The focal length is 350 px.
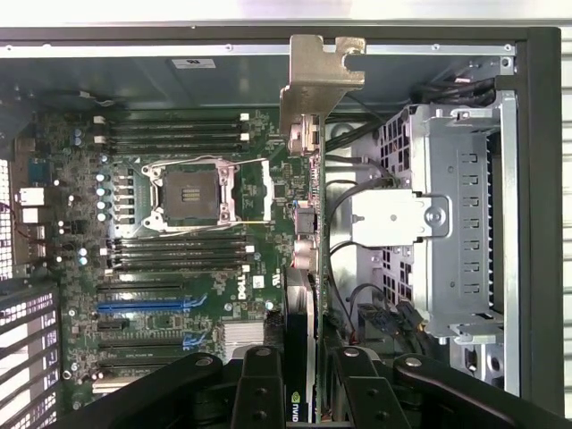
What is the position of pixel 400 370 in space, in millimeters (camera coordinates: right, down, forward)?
(32, 42, 96)

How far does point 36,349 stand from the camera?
333mm

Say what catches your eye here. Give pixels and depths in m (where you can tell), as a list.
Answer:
- gpu (307, 268)
- pale metal bracket (318, 82): 0.115 m
- motherboard (179, 251): 0.372 m
- silver drive cage (457, 222): 0.304 m

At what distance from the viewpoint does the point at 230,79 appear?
0.290 meters

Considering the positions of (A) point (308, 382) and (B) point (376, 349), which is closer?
(A) point (308, 382)

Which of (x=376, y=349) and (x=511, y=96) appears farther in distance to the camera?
(x=376, y=349)

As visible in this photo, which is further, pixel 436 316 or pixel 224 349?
pixel 224 349

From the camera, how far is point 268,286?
37.9cm

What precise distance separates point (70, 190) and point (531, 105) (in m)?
0.418

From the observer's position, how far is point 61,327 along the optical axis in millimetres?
371

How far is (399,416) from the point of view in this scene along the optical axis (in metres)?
0.072

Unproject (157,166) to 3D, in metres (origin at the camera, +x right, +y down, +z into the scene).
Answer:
(-0.134, -0.055, 0.370)

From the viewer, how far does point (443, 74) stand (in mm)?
287

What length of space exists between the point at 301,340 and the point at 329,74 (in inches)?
3.69

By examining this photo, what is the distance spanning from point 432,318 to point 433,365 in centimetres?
21.0

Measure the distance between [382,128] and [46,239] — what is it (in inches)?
14.59

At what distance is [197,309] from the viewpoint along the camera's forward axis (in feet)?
1.232

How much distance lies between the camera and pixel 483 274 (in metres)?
0.306
